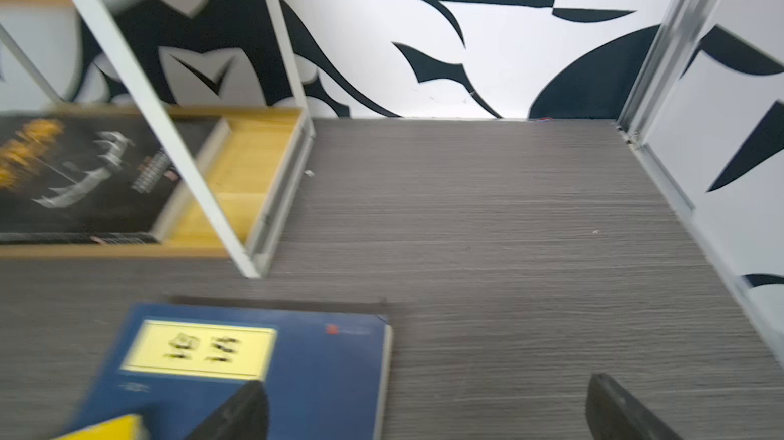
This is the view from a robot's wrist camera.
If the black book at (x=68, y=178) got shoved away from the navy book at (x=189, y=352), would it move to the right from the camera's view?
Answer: no
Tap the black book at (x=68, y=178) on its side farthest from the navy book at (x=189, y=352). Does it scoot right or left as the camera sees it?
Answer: right
